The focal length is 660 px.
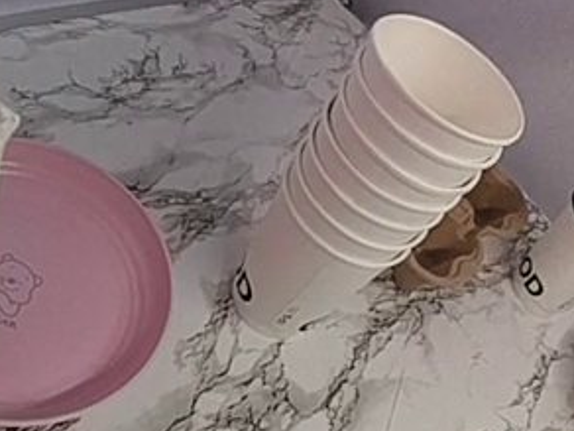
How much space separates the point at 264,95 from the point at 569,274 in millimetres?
318

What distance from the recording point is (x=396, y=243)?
0.358 metres

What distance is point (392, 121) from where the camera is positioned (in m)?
0.298

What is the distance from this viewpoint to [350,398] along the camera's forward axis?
1.439 feet

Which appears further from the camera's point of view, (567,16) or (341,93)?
(567,16)

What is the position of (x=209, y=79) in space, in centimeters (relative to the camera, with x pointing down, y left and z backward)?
(-12.2, 6.8, -58.5)

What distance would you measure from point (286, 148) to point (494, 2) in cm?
37.3

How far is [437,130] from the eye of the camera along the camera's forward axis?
288 millimetres

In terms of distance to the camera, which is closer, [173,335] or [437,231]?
[173,335]

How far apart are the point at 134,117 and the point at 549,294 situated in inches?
15.47

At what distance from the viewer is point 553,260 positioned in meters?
0.558

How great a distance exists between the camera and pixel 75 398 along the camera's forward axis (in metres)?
0.342

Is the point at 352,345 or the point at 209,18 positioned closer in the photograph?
the point at 352,345

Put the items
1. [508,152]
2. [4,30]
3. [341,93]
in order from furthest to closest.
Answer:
1. [508,152]
2. [4,30]
3. [341,93]

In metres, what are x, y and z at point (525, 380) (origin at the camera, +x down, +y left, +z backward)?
(0.136, -0.206, -0.531)

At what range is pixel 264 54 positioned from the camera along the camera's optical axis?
65.1 centimetres

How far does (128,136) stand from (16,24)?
0.503ft

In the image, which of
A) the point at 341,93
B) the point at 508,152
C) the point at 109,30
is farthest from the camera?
the point at 508,152

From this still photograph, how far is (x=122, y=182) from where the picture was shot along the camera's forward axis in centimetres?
46.6

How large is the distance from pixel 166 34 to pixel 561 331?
0.467m

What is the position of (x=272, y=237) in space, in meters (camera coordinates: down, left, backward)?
(0.013, 0.009, -0.386)

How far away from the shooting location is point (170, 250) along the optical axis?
1.469 feet

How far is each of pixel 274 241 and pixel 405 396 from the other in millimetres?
167
